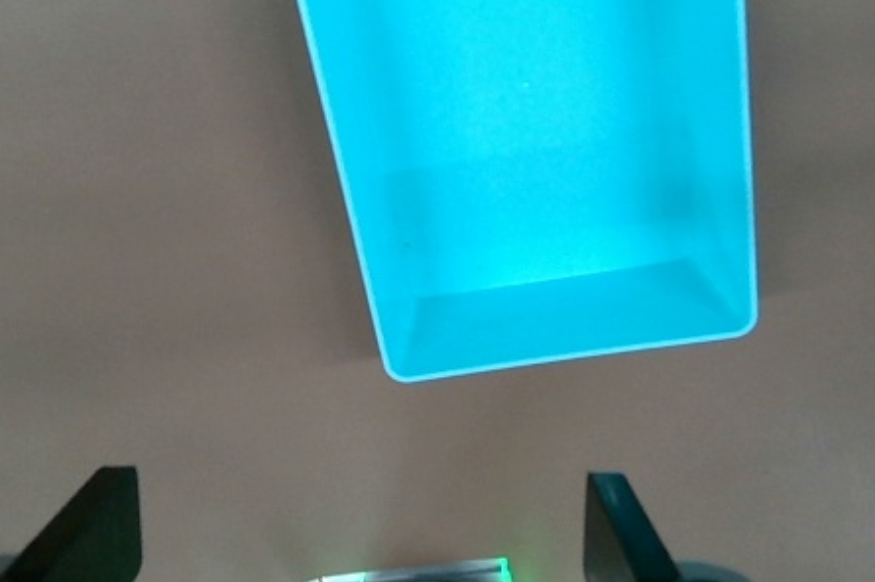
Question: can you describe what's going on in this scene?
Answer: an empty bright blue bin sits on a plain brown surface, with its top end cut off by the edge of the photo. two dark gripper fingers poke in from the bottom corners, and between them at the bottom edge there's part of something shiny with a green glow.

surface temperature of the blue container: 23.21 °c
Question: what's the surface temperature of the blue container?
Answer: the blue container's surface temperature is 23.21 °c.

Question: What is the Euclidean distance from the gripper fingertips to the bin at pixel (524, 89) in inches?
Answer: 16.0

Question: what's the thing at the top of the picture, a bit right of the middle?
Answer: a bright blue plastic bin

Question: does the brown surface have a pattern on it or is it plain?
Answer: plain, no obvious pattern

